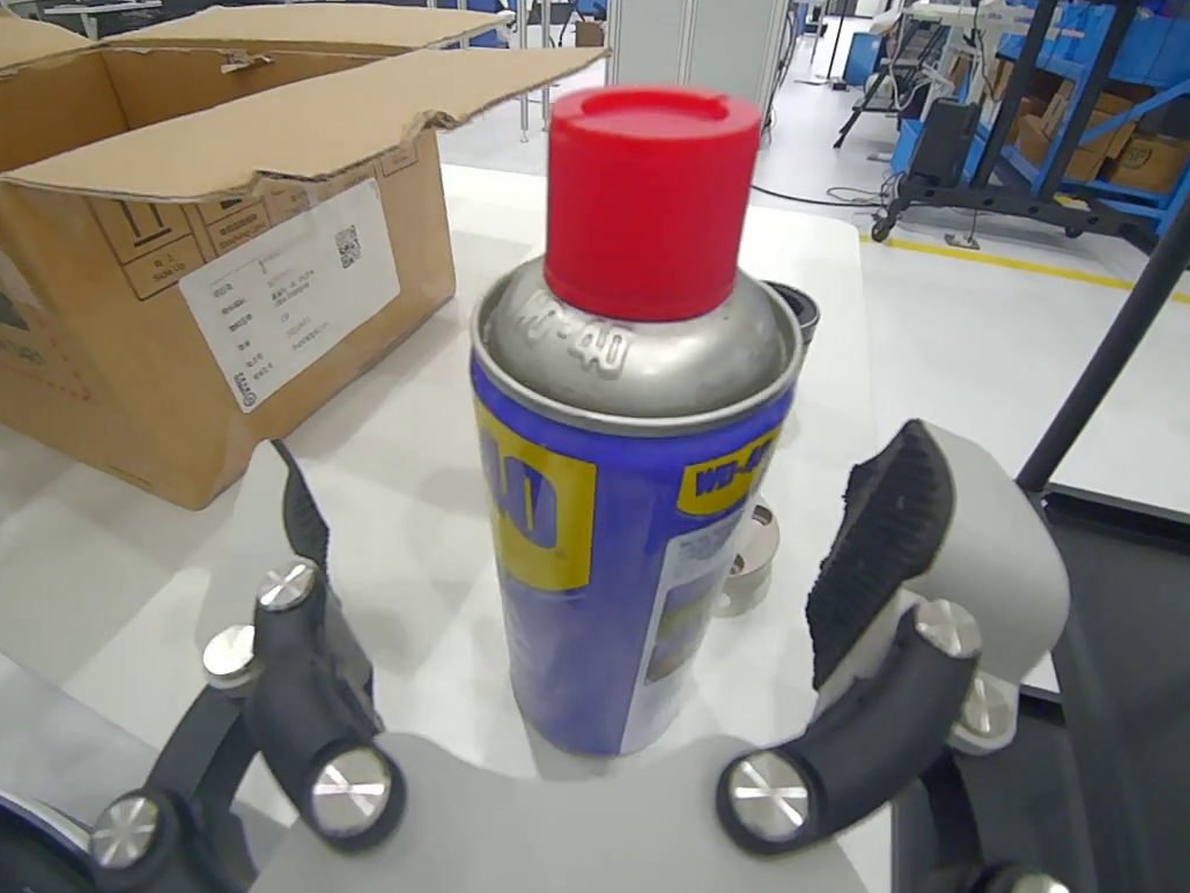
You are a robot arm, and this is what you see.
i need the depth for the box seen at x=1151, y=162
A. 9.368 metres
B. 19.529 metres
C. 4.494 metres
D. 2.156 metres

D.

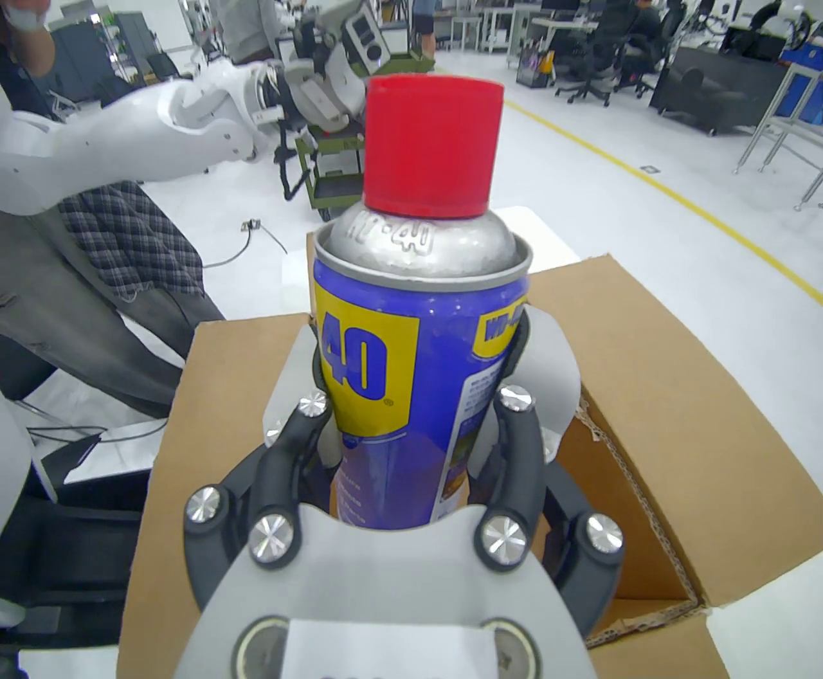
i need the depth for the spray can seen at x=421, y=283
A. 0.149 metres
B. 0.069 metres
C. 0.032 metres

B.

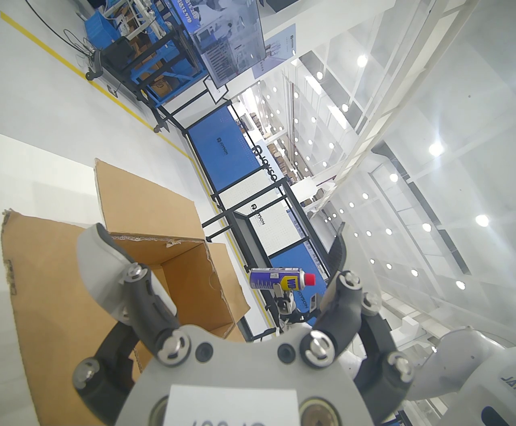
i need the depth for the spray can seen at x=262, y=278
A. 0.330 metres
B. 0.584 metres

B.

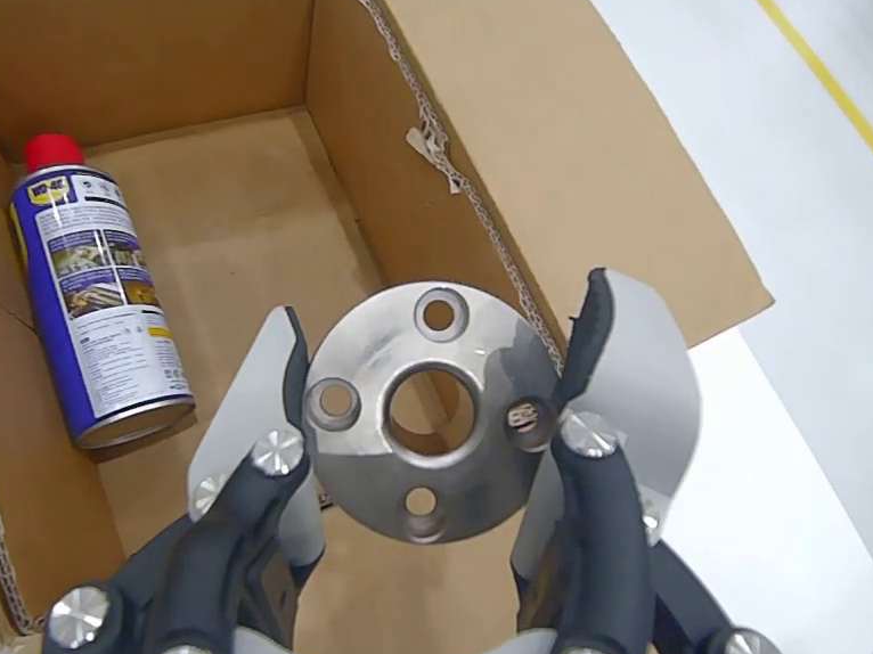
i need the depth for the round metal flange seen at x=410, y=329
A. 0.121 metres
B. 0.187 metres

A.

